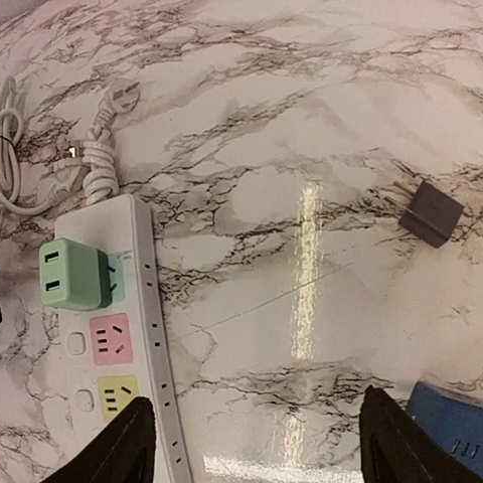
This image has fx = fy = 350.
Which gripper side, right or left, should face the white power strip @ (116, 225) for a sideways push, as the camera sees it? Format: JSON
Answer: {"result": "left"}
Were the photo reflected across its vertical midline, where would the white power strip @ (116, 225) end up, right or left? Format: JSON
Answer: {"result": "right"}
